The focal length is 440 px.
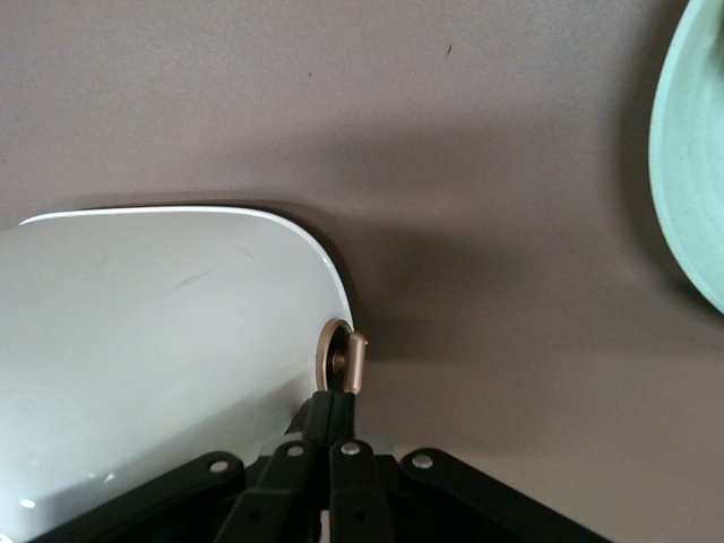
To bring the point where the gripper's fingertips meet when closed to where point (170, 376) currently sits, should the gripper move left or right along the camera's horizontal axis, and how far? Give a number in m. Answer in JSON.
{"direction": "left", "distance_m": 0.046}

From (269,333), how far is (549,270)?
0.420 ft

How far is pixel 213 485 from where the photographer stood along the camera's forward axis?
3.87 inches

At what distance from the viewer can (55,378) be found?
4.45 inches

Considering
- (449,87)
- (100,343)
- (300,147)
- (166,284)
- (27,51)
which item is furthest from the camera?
(27,51)

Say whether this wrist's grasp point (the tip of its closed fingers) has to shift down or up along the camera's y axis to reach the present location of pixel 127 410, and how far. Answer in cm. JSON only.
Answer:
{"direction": "up", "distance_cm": 1.7}

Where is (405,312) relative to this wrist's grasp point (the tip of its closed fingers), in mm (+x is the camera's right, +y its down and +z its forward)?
(30, -32, 77)

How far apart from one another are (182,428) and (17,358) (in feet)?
0.158

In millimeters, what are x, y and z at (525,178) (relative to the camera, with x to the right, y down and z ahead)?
(68, -40, 186)

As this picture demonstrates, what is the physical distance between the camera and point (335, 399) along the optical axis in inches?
5.62

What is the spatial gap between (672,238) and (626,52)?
0.070 m

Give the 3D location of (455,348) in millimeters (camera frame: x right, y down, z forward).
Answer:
(47, 41, 232)

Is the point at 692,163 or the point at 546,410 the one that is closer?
the point at 692,163

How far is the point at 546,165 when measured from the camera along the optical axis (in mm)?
181

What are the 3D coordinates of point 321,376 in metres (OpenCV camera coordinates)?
(-0.019, 0.044, 0.185)

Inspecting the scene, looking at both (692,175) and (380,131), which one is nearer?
(692,175)

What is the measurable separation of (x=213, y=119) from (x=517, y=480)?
0.264 meters

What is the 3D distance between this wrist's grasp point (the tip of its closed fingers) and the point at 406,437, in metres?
0.129

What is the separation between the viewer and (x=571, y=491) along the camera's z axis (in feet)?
0.825

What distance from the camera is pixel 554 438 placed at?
239 mm

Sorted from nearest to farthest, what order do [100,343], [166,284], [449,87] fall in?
1. [100,343]
2. [166,284]
3. [449,87]

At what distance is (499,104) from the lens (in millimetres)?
177

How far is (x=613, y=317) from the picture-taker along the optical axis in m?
0.201

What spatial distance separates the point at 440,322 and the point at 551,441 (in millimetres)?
94

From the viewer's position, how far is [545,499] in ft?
0.852

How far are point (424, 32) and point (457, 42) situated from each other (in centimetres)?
1.4

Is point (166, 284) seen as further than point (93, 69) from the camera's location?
No
